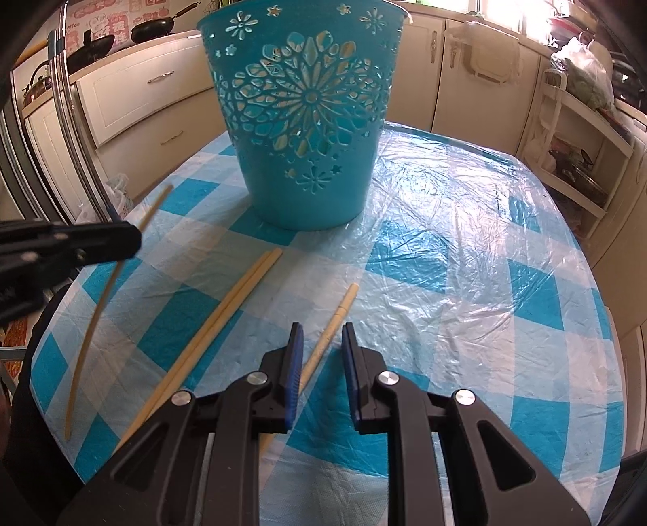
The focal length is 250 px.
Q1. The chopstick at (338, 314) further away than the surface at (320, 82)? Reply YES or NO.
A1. YES

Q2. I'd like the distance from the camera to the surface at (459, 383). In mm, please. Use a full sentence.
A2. Measured from the camera, the surface at (459, 383) is 108 millimeters away.

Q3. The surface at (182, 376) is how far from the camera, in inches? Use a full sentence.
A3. The range from the camera to the surface at (182, 376) is 4.4 inches.

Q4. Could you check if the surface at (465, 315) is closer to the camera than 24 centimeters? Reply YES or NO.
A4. YES

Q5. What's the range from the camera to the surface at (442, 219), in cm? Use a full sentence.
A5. The camera sees the surface at (442, 219) at a depth of 19.1 centimeters.

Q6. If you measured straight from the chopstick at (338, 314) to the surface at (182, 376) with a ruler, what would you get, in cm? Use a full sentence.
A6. The direct distance between the chopstick at (338, 314) and the surface at (182, 376) works out to 9.6 centimeters.

